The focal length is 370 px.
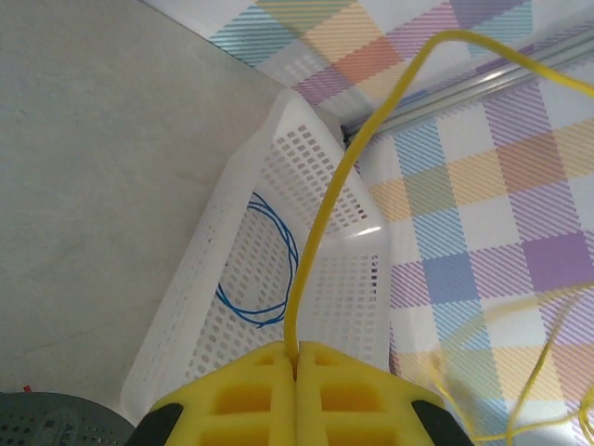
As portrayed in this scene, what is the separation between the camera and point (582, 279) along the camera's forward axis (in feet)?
1.912

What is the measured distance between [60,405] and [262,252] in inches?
10.59

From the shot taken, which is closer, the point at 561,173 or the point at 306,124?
the point at 306,124

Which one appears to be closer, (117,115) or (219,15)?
(117,115)

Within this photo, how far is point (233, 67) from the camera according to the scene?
0.478 m

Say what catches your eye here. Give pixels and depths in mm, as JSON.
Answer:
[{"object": "basket", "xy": [233, 214], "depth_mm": 256}]

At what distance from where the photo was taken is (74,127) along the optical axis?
284 millimetres

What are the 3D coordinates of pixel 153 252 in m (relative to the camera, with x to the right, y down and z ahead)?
(-0.120, 0.024, 0.316)

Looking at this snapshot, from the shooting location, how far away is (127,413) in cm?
25.0

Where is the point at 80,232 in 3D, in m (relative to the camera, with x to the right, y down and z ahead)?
(-0.157, 0.006, 0.269)

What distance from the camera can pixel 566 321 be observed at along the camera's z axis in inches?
23.28

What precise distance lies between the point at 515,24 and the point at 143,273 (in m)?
0.607

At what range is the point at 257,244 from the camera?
0.424 meters

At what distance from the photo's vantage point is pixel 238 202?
263 mm

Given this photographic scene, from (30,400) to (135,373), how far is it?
96 millimetres

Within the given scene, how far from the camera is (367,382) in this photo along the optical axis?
2.76 inches

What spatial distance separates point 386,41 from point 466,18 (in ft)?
0.358

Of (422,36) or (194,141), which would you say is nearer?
(194,141)
